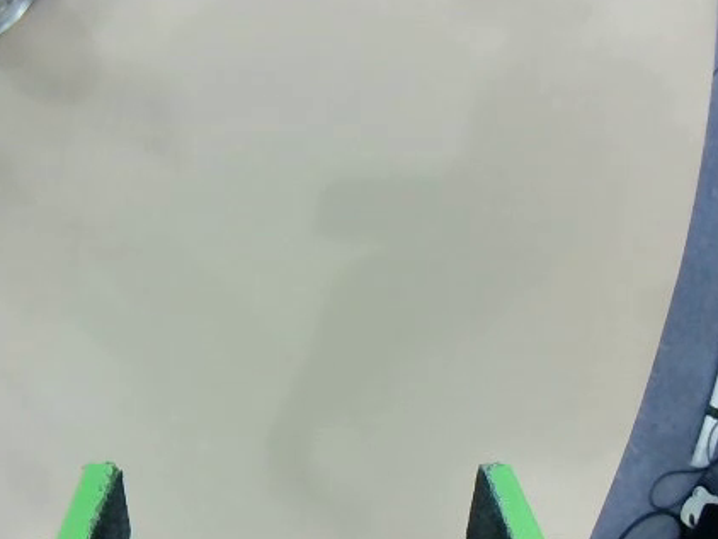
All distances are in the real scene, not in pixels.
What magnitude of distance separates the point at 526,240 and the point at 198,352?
0.20 m

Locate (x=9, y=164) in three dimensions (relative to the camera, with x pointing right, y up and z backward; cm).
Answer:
(-19.7, 6.4, -30.8)

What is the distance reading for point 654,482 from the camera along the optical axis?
1.35m

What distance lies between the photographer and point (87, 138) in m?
0.31

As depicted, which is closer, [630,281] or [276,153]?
[276,153]

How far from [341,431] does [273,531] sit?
0.07 meters

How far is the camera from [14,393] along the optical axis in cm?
31.5

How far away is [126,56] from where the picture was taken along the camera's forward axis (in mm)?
315

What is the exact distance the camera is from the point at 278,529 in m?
0.34

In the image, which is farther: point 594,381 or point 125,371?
point 594,381

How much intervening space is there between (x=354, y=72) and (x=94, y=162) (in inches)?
6.01

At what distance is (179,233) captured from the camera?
325 millimetres

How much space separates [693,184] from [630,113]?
67mm

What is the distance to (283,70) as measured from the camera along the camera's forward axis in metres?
0.33

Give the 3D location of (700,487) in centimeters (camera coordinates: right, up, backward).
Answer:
(88.9, -53.2, -134.5)

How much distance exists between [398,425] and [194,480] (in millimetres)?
123

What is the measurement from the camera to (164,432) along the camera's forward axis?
32.9 centimetres

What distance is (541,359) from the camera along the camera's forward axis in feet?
1.18

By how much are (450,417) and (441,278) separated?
0.08m

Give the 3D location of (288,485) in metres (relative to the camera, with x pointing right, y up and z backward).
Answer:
(-0.040, -0.125, -0.341)

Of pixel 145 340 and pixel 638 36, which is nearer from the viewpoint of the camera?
pixel 145 340
